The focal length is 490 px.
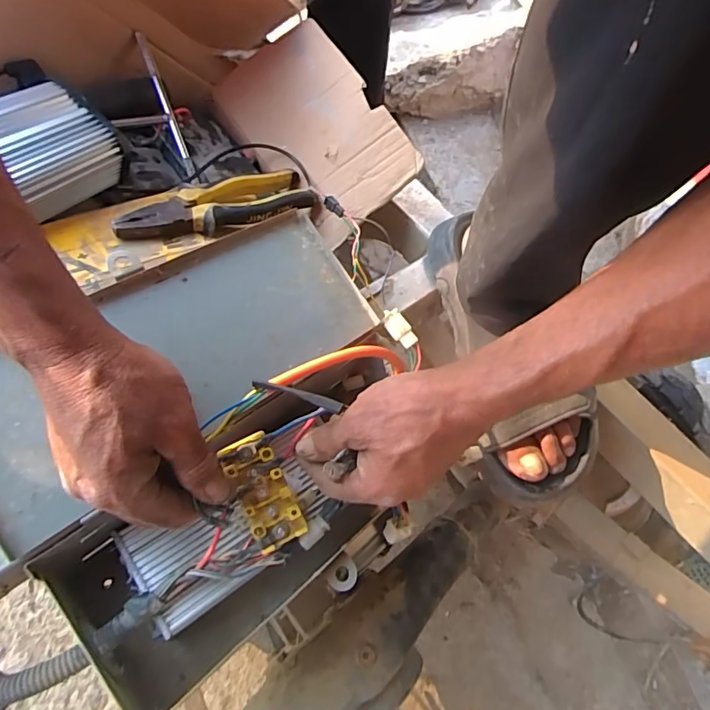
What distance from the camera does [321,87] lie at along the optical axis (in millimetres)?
537

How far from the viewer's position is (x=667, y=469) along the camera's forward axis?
45.0 cm

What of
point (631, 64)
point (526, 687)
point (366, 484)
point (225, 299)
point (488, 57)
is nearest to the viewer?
point (631, 64)

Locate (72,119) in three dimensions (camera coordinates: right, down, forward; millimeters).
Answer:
(-235, -196, 411)

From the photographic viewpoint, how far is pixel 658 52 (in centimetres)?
17.3

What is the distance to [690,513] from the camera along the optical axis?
45.3cm

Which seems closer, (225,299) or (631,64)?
(631,64)

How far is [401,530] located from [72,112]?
1.421ft

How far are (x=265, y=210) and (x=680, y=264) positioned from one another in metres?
0.353

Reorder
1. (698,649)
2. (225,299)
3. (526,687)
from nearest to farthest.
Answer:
(225,299) < (698,649) < (526,687)

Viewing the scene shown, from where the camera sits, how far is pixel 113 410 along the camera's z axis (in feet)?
0.823

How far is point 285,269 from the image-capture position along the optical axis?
16.65 inches

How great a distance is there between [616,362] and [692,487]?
0.284 metres

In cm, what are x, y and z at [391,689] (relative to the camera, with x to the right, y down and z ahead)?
(3.6, 32.8, 48.5)

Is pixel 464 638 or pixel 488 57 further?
pixel 488 57

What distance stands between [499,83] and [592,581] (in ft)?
3.255

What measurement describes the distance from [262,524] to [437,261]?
0.964 feet

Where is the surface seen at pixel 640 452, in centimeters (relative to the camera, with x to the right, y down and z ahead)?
(26.8, 9.2, 46.4)

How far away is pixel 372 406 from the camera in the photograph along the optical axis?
0.299 m

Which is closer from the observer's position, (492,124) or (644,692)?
(644,692)

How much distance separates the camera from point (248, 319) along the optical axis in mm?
393

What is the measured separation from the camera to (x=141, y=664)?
361 millimetres

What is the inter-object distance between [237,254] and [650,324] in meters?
0.301
